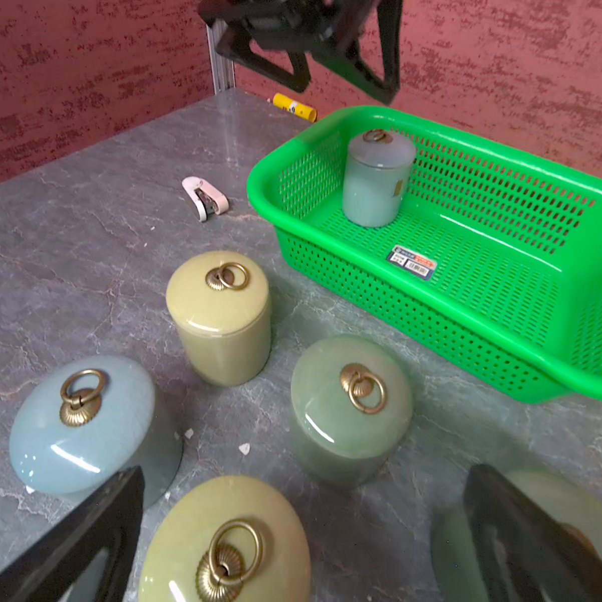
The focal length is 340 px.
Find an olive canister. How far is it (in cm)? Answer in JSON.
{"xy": [219, 297], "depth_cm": 25.2}
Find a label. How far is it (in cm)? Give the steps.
Location: (423, 266)
Opposite edges: (392, 250), (433, 272)
Size in the image = sqrt((433 - 392)**2 + (272 - 250)**2) = 47 px
Actual size ~ 5.4 cm
Distance = focal length * actual size / size in the image = 340 * 5.4 / 47 = 39.1 cm
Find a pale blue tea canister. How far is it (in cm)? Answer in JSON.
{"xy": [95, 425], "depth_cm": 19.3}
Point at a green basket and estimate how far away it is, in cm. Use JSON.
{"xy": [550, 304], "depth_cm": 37.9}
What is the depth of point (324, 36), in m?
0.17
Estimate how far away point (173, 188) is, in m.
0.49
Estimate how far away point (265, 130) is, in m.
0.61
